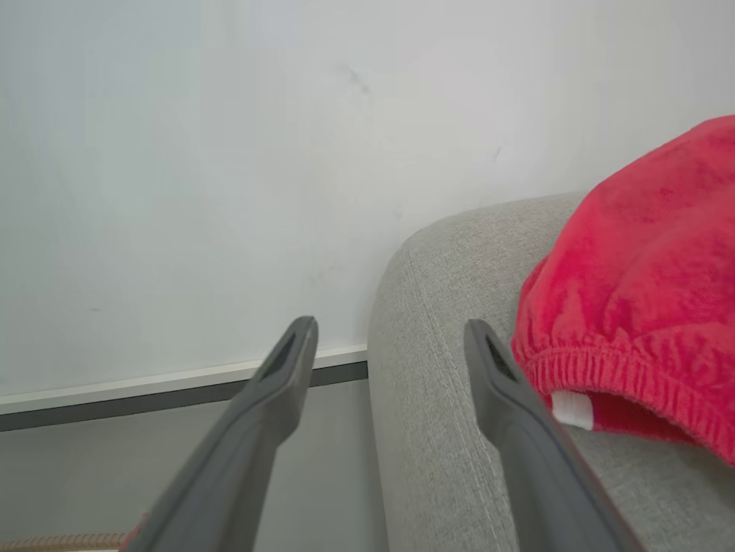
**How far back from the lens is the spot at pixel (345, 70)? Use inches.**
About 15.3in

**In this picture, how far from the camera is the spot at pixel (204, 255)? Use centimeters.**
About 47.6cm

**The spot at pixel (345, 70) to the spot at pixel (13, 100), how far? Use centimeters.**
About 31.5cm

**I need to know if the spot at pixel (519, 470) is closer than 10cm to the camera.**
Yes

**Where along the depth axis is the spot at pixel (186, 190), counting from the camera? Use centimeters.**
About 43.2cm

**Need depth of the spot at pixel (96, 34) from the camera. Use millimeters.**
About 350mm

